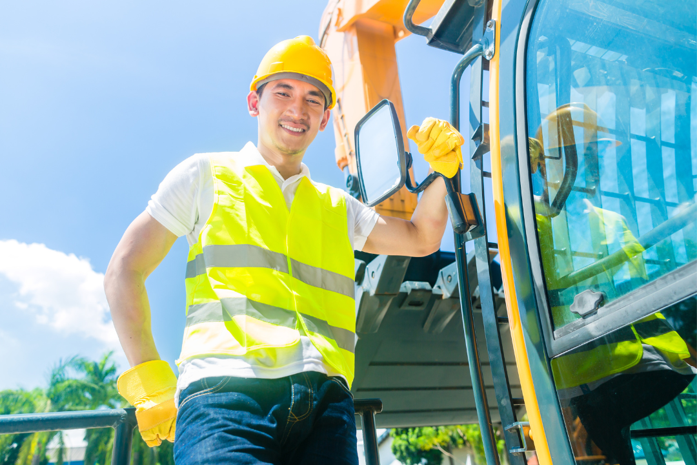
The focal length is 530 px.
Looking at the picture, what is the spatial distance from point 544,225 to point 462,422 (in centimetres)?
403

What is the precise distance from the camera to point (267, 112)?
1.92m

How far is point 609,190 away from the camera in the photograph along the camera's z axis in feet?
3.94

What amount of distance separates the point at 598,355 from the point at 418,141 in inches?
35.1

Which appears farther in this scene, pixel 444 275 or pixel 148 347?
pixel 444 275

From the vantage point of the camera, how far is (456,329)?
4512mm

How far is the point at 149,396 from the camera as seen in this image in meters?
1.56

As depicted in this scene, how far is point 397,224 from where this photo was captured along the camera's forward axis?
2086 mm

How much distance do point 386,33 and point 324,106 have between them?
3.38 meters

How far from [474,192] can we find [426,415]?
3.45 m

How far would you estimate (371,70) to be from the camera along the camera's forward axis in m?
4.86

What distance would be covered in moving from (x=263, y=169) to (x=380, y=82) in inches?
132

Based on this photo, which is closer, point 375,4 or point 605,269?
point 605,269

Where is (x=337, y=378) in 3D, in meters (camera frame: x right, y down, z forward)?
(-0.03, 0.41, 1.49)

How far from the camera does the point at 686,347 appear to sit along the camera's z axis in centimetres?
102

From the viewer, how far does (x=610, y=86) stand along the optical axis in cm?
124

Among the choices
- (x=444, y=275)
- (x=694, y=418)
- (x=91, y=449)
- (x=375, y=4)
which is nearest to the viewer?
(x=694, y=418)

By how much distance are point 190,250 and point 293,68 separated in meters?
0.74

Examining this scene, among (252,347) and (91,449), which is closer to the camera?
(252,347)

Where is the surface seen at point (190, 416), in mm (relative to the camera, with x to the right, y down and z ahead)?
(-385, 447, 1299)

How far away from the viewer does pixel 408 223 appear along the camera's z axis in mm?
2102

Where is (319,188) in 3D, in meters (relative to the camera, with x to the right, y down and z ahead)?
(-0.11, -0.16, 1.97)

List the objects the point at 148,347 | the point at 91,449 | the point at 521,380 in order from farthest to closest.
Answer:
the point at 91,449
the point at 148,347
the point at 521,380
